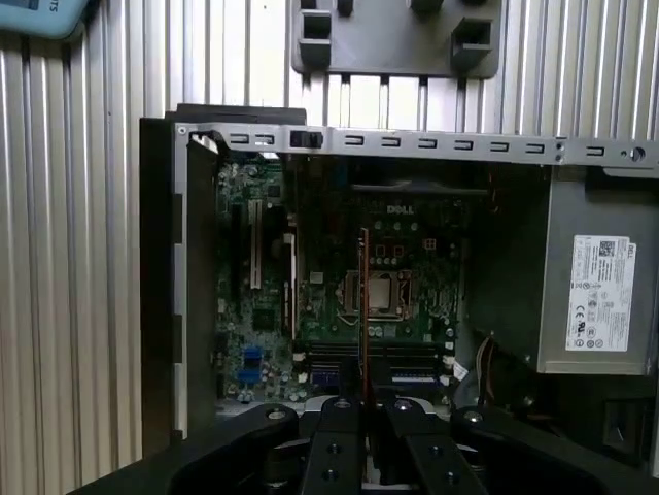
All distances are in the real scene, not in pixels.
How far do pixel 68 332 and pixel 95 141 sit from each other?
198 mm

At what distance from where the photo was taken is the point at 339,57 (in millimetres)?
399

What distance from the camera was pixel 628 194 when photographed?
0.264 m

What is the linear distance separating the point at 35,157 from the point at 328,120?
0.977 ft

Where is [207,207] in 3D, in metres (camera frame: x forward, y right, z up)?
(0.345, -0.104, 0.037)

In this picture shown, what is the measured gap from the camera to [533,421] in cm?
39.5

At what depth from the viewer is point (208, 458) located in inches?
3.42

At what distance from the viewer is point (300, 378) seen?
396 mm

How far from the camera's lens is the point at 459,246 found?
41.2 cm

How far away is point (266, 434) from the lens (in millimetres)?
99

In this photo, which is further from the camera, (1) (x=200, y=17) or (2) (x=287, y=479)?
(1) (x=200, y=17)

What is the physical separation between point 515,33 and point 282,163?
0.877ft

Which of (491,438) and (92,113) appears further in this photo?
(92,113)

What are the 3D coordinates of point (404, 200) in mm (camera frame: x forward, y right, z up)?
(406, 74, 51)

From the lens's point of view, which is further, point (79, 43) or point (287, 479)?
point (79, 43)

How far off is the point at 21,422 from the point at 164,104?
36.7 cm

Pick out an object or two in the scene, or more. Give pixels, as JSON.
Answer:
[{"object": "memory stick", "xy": [361, 299]}]

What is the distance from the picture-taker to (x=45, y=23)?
364 millimetres
